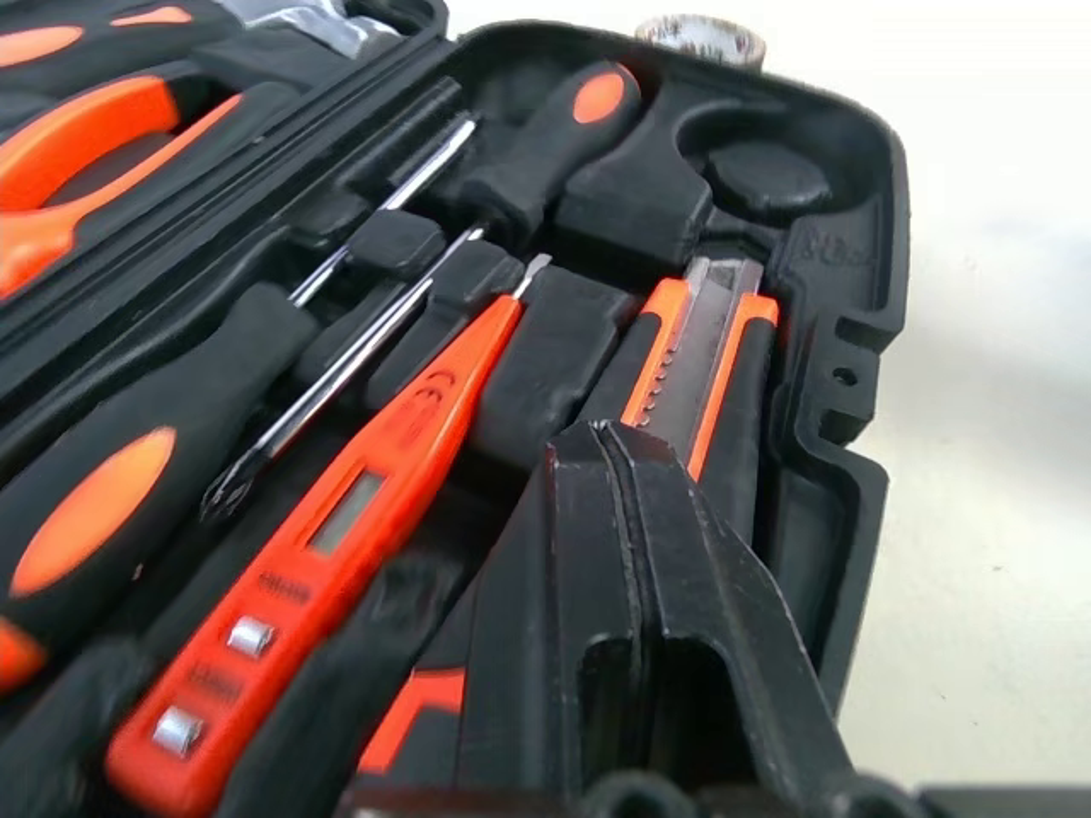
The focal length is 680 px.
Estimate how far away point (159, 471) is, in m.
0.112
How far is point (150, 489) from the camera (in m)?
0.111
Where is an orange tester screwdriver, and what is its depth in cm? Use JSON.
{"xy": [316, 561], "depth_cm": 10.5}
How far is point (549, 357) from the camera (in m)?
0.135
